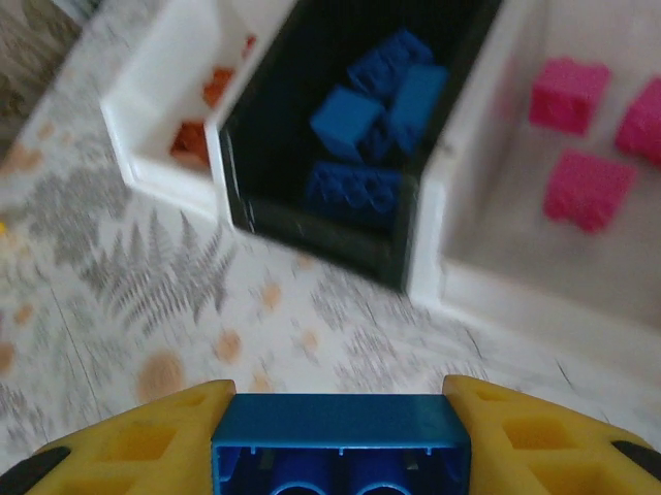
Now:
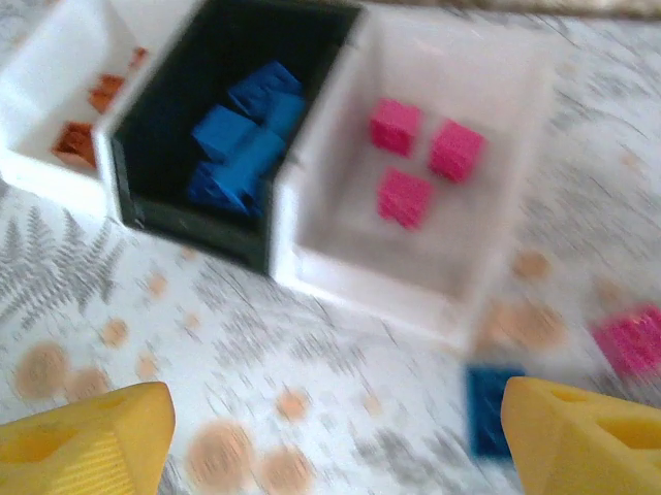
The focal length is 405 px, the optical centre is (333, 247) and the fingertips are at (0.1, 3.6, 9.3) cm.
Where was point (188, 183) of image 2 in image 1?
[305, 180]
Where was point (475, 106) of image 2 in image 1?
out of view
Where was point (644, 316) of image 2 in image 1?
out of view
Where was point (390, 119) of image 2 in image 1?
[563, 85]
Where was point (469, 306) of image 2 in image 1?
out of view
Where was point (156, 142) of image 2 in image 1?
[269, 134]
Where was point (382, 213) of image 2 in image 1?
[551, 212]
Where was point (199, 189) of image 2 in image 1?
[318, 187]
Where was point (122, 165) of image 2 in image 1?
[231, 161]
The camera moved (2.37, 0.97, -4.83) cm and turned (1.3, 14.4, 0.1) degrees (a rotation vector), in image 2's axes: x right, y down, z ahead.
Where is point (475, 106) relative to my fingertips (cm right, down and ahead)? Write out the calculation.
Same point in image 1: out of view, so can't triangulate
Estimated depth ≈ 28.2 cm
Right of the camera = (x − centre x) × depth ÷ focal length = (475 − 333) × 28.2 ÷ 405 = 9.9 cm
Down from the camera = (y − centre y) × depth ÷ focal length = (106 − 247) × 28.2 ÷ 405 = -9.8 cm
From the fingertips = (right, down, depth) − fingertips = (9.9, -9.8, 28.2) − (0.1, 3.6, 9.3) = (9.8, -13.4, 18.9) cm
Between the fingers? no
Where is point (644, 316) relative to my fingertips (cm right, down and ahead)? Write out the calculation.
Same point in image 1: out of view, so can't triangulate
Estimated depth ≈ 21.8 cm
Right of the camera ≈ 17.0 cm
Down from the camera ≈ 3.8 cm
From the fingertips = (right, down, depth) − fingertips = (17.0, 3.8, 21.8) − (0.1, 3.6, 9.3) = (16.9, 0.2, 12.5) cm
Between the fingers? no
